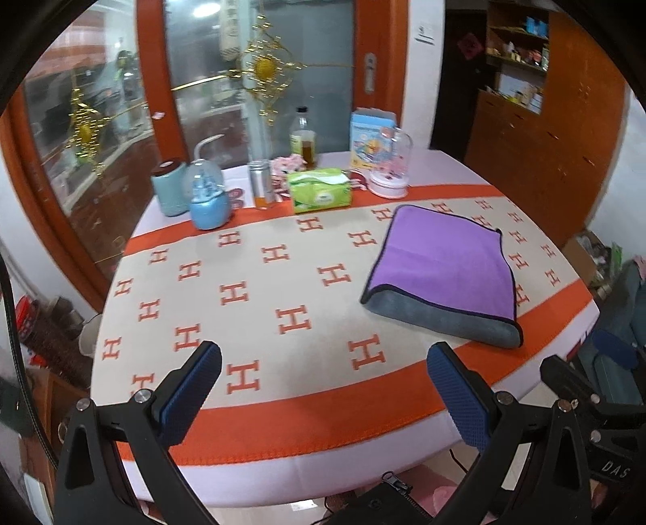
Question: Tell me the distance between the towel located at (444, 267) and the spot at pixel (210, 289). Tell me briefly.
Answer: Approximately 43.2 cm.

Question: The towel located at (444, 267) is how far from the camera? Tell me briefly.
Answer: I'd say 43.2 cm.

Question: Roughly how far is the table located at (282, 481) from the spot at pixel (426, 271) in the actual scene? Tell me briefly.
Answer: I get 40.3 cm.

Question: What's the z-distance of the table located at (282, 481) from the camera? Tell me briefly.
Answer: Maybe 21.6 cm.

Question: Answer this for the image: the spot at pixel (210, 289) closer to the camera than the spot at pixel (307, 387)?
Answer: No

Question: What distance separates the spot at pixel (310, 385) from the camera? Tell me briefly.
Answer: Roughly 30.3 cm.

